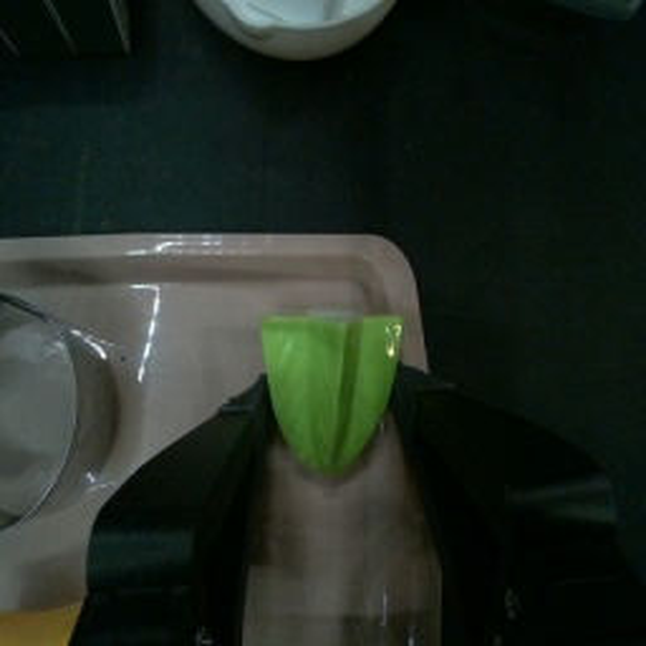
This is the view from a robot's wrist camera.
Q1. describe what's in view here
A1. A black two-fingered gripper is holding a bright green, tapered object over a pale pinkish tray. A round, shiny container sits on the left side of the tray, and part of a white bowl shows at the top. Everything is on a dark surface in dim light.

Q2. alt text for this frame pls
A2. A black robotic gripper holds a bright green object above a pale pinkish tray on a dark surface.

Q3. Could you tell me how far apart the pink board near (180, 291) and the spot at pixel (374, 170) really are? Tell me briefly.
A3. 3.3 inches or so.

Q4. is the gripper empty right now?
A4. No, it has a green object between its fingers.

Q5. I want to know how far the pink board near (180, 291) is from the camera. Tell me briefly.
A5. 5.7 inches or so.

